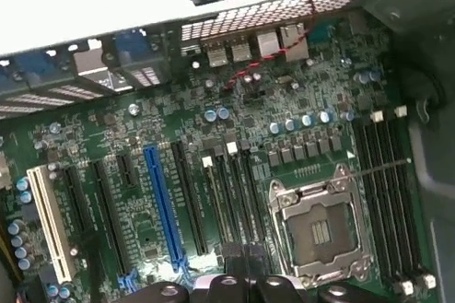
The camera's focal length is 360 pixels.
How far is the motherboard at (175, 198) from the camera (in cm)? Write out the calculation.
True size: about 32.2 cm
Edge pixels: (8, 226), (411, 161)
Size in the image = sqrt((411 - 8)^2 + (226 - 161)^2) = 408 px
Distance from the camera = focal length * true size / size in the image = 360 * 32.2 / 408 = 28.4 cm
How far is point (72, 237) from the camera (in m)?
0.28
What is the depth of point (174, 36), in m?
0.22
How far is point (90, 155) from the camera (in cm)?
27.5
